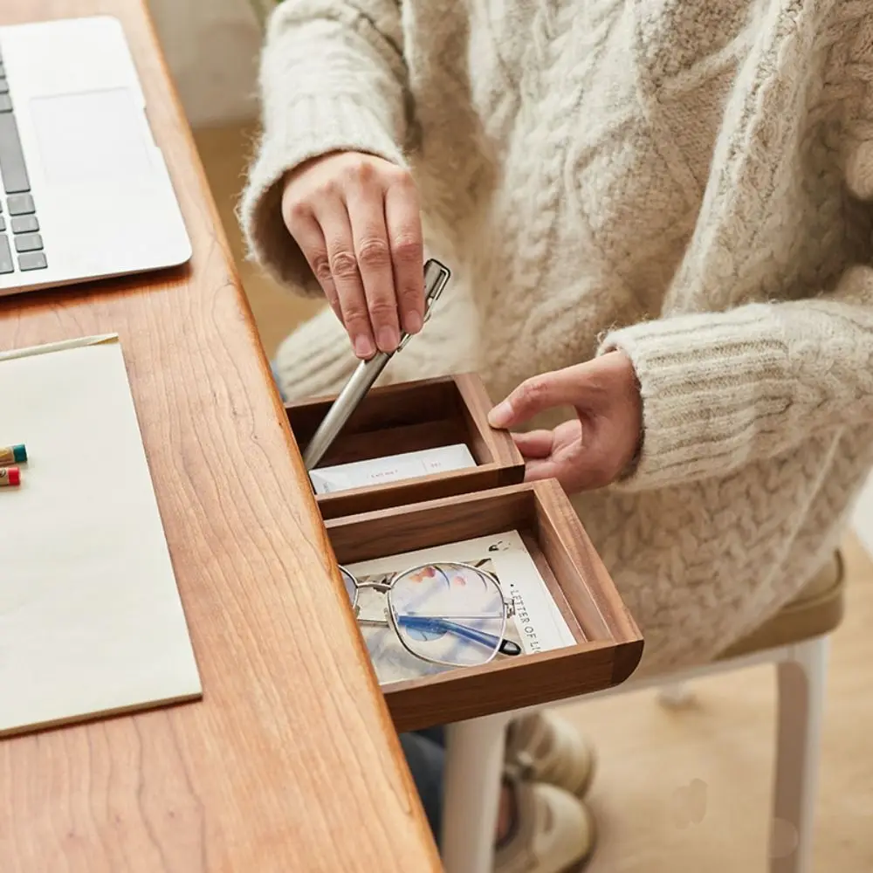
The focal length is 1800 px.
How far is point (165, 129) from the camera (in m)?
1.152
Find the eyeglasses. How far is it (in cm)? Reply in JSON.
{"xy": [443, 612], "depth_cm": 93.5}
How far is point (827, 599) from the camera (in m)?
1.259
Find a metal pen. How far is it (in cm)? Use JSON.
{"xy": [369, 374], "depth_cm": 106.0}
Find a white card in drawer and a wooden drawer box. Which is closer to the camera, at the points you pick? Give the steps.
White card in drawer: pixel (391, 468), depth ~ 105.3 cm
Wooden drawer box: pixel (560, 574), depth ~ 95.1 cm
Comparison: 95.1 < 105.3
Answer: wooden drawer box
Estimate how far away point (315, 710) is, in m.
0.830
